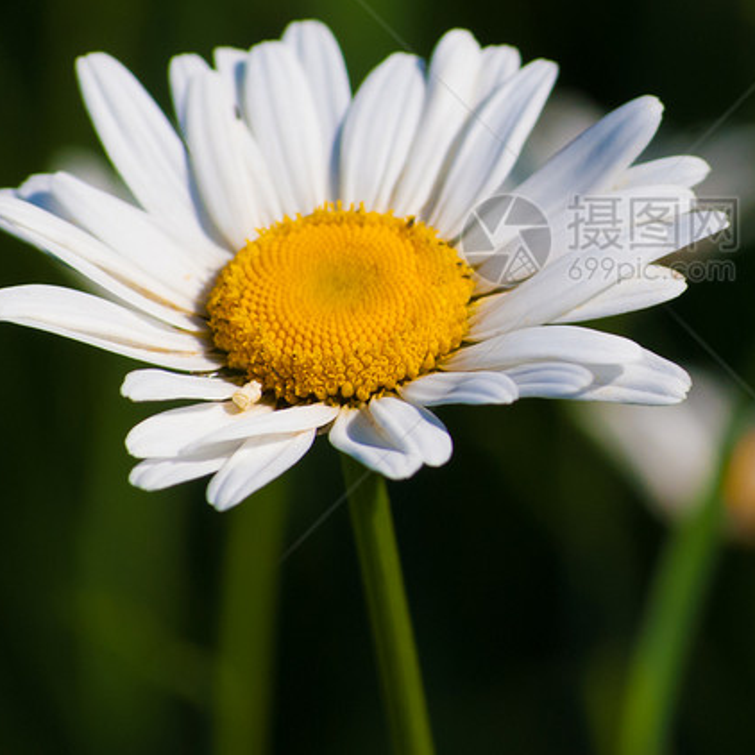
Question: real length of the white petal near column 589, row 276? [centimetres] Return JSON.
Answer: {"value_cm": 1.7}

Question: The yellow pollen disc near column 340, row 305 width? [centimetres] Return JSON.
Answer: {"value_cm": 1.6}

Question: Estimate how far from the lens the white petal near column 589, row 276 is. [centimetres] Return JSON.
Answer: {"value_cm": 12.7}

